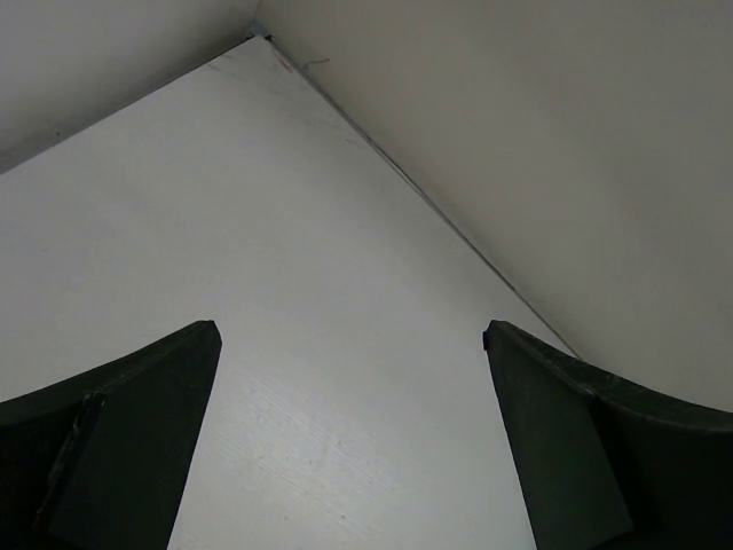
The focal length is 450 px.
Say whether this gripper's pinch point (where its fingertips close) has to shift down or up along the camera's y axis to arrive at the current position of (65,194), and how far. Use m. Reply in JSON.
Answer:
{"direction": "up", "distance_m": 0.098}

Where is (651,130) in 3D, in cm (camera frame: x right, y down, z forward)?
(36.3, -19.5, 57.3)

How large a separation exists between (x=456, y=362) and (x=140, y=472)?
22.24 inches

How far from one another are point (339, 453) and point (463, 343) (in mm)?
261

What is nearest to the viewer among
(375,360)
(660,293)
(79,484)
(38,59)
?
(79,484)

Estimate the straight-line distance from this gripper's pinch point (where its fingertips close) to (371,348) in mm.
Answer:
412

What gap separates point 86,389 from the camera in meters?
0.088

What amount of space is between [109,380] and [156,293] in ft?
1.218

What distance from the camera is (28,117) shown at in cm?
41.2

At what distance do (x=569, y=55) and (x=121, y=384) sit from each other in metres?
0.630

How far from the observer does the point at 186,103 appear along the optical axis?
52.9cm

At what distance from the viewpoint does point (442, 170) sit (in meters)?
0.738

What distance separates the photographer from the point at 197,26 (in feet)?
1.847

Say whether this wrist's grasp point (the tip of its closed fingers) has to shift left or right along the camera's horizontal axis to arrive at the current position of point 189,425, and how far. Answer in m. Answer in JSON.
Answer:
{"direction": "left", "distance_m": 0.045}

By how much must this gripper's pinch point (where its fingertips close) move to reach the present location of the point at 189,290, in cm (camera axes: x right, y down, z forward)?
(-17.6, -0.7, 30.1)

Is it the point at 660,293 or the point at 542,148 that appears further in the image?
the point at 660,293

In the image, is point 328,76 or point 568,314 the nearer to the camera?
point 328,76

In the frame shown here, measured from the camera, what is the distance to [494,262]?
778 mm

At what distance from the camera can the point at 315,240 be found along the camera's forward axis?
56.7cm

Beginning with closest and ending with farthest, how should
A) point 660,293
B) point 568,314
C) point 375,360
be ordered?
point 375,360, point 660,293, point 568,314

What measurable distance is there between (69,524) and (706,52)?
67.3 centimetres

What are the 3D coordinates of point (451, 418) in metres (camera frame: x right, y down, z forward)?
(0.108, 0.181, 0.589)

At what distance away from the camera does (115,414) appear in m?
0.089

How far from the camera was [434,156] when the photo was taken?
2.389 ft

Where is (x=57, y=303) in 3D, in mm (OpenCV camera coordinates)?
(-267, 18, 380)

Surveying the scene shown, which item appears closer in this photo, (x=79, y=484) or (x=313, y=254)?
(x=79, y=484)

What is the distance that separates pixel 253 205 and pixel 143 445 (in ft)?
1.502
